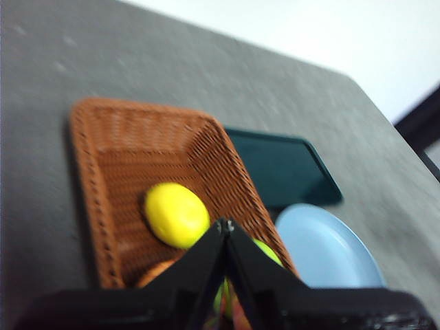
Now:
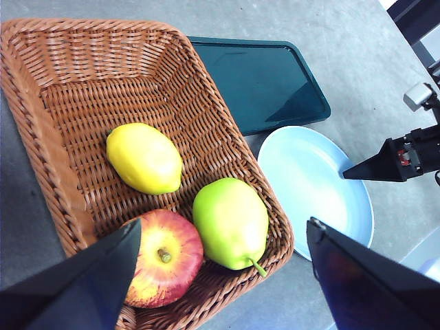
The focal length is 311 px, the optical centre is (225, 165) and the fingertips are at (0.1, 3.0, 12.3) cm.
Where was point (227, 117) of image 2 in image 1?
[251, 189]
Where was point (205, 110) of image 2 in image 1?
[231, 181]
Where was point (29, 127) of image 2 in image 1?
[91, 175]
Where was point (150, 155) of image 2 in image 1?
[184, 210]
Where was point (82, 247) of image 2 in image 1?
[117, 281]
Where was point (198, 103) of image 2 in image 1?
[225, 175]
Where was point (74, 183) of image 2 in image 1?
[113, 231]
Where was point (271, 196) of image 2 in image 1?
[288, 261]
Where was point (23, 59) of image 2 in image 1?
[93, 128]
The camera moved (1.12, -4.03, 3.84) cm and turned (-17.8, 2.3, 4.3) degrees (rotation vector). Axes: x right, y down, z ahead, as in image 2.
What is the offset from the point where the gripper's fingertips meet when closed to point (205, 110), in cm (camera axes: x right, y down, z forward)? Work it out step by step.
In image 1: (231, 181)
Lens distortion: small
Corrected for the turn = (231, 181) rotated by (17.8, -2.3, -4.3) degrees = (216, 83)
Shift in y = 83 - 110 = -27 px
Pixels from centre = 83 - 165 = -82 px
Depth = (focal length * move down - pixels from centre * move ahead) / shift = (311 * (-4.03) - (-82) * 3.84) / (-27) = (-1253.33 - (-314.88)) / (-27) = -938.45 / (-27) = 34.8 cm
Right of the camera = (x - centre x) * depth / focal length = (205 - 225) * 34.8 / 311 = -2.2 cm
Down from the camera = (y - centre y) * depth / focal length = (110 - 165) * 34.8 / 311 = -6.2 cm
Offset = (right, down, depth) - fingertips = (-2.2, -6.2, 34.8) - (0.1, 3.0, 12.3) = (-2.3, -9.2, 22.5) cm
Would the fingertips close on that exact spot? no
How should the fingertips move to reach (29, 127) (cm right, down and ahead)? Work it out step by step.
In image 1: (91, 175)
Lens distortion: small
Corrected for the turn = (91, 175) rotated by (17.8, -2.3, -4.3) degrees = (68, 87)
Shift in y = 87 - 127 = -40 px
Pixels from centre = 87 - 165 = -78 px
Depth = (focal length * move down - pixels from centre * move ahead) / shift = (311 * (-4.03) - (-78) * 3.84) / (-40) = (-1253.33 - (-299.52)) / (-40) = -953.81 / (-40) = 23.8 cm
Right of the camera = (x - centre x) * depth / focal length = (29 - 225) * 23.8 / 311 = -15.0 cm
Down from the camera = (y - centre y) * depth / focal length = (127 - 165) * 23.8 / 311 = -2.9 cm
Offset = (right, down, depth) - fingertips = (-15.0, -2.9, 23.8) - (0.1, 3.0, 12.3) = (-15.1, -5.9, 11.5) cm
Would the fingertips close on that exact spot? no
